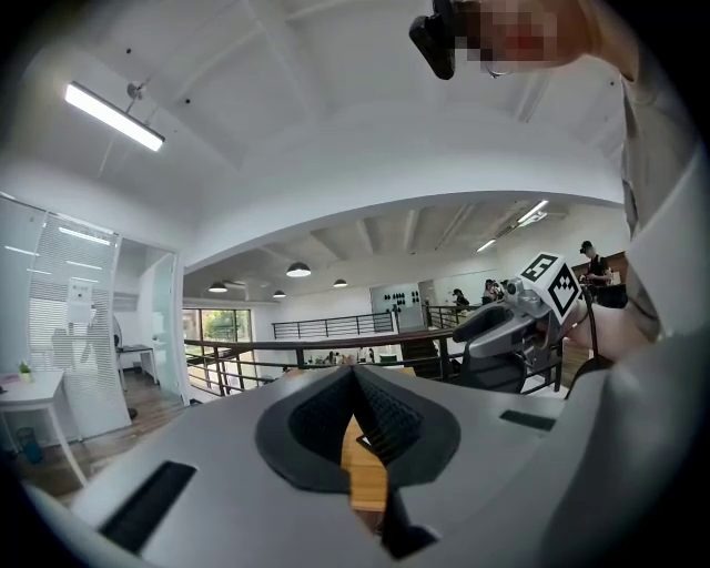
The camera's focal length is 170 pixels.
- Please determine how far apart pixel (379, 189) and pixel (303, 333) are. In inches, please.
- about 281.1 in
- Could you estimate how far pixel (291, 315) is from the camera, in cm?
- about 747.4 cm
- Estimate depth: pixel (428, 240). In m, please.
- about 5.651 m
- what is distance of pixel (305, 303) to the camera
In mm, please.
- about 7352 mm
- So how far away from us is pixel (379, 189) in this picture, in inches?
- about 54.6 in
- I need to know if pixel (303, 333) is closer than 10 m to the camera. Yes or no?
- yes
